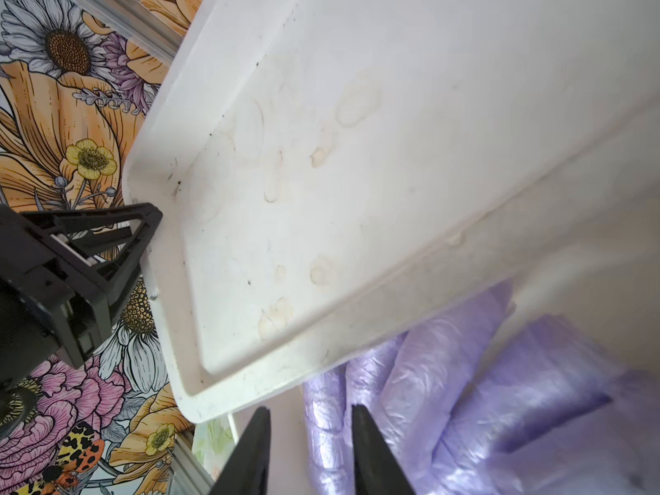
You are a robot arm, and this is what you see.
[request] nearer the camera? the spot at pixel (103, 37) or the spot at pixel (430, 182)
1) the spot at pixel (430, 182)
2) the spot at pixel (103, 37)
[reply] 1
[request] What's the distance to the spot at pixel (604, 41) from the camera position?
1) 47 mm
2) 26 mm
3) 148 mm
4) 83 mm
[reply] 4
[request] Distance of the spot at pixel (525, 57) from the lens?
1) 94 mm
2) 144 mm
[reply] 1
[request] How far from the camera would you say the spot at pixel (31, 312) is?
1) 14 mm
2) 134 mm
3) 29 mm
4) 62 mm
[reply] 2
